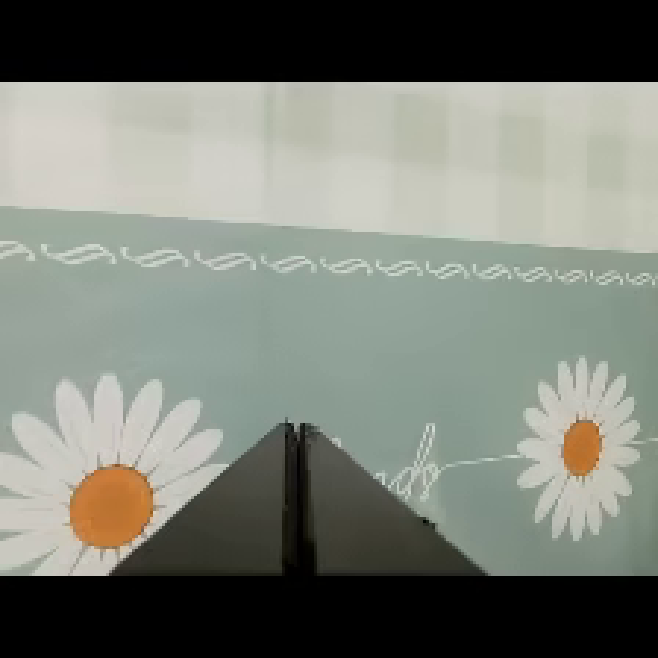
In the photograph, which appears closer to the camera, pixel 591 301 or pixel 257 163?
pixel 257 163

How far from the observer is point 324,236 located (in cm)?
37.1

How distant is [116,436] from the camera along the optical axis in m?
0.32

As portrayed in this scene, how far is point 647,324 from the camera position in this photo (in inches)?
19.95

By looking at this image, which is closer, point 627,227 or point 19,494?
point 19,494

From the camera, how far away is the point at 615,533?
50.2 cm

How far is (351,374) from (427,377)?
0.174 feet

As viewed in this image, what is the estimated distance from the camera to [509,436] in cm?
44.5

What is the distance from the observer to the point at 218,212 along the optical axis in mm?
341

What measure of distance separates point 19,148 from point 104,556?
184mm

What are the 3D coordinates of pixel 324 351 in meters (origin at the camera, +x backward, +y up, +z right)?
(-0.375, -0.006, 0.010)

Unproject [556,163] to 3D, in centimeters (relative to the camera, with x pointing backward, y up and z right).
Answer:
(-45.4, 11.5, 16.1)

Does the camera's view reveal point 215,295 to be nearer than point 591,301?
Yes

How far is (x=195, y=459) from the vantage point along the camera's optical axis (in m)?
0.34

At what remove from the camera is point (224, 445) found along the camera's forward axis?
0.35m

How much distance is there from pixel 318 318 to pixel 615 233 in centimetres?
24.3

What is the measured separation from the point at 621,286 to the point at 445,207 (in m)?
0.16

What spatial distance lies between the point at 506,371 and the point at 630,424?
129 mm

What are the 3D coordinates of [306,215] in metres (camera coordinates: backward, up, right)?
(-0.366, 0.065, 0.000)

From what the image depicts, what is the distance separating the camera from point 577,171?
46.4cm

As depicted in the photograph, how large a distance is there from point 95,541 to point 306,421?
0.12 metres
